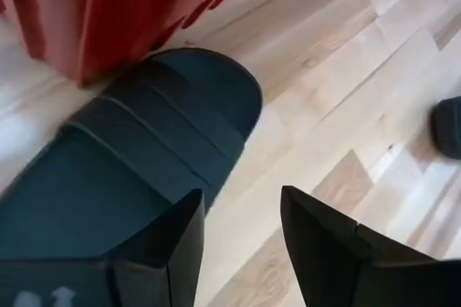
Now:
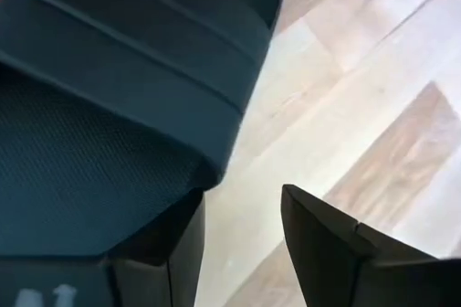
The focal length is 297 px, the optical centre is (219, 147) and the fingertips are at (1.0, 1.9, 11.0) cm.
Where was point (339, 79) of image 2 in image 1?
[292, 146]
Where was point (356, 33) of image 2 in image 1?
[304, 114]
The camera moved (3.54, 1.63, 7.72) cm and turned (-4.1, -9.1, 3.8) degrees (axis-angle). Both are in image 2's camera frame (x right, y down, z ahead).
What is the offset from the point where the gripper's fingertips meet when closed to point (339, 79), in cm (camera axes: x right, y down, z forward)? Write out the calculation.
In image 1: (292, 146)
Lens distortion: small
With the camera's turn undone = (292, 146) rotated by (4.1, 9.1, -3.8) degrees = (344, 117)
Disparity in y = 117 - 79 = 38 px
Pixels from centre = 117 - 147 = -30 px
Depth = (focal length * move down - pixels from centre * move ahead) / disparity = (297 * 1.63 - (-30) * 7.72) / 38 = (484.11 - (-231.6)) / 38 = 715.71 / 38 = 18.8 cm
Right of the camera = (x - centre x) * depth / focal length = (339 - 219) * 18.8 / 297 = 7.6 cm
Down from the camera = (y - centre y) * depth / focal length = (79 - 147) * 18.8 / 297 = -4.3 cm
Offset = (right, down, depth) - fingertips = (7.6, -4.3, 18.8) - (1.0, 1.9, 11.0) = (6.6, -6.2, 7.8) cm
Between the fingers? no
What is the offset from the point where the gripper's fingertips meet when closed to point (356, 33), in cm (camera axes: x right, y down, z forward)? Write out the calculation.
In image 1: (304, 114)
Lens distortion: small
With the camera's turn undone = (304, 114) rotated by (4.1, 9.1, -3.8) degrees = (356, 82)
Disparity in y = 82 - 33 = 49 px
Pixels from centre = 82 - 147 = -65 px
Depth = (focal length * move down - pixels from centre * move ahead) / disparity = (297 * 1.63 - (-65) * 7.72) / 49 = (484.11 - (-501.8)) / 49 = 985.91 / 49 = 20.1 cm
Right of the camera ~ 9.4 cm
Down from the camera ~ -7.9 cm
Offset = (right, down, depth) - fingertips = (9.4, -7.9, 20.1) - (1.0, 1.9, 11.0) = (8.4, -9.8, 9.1) cm
Between the fingers? no
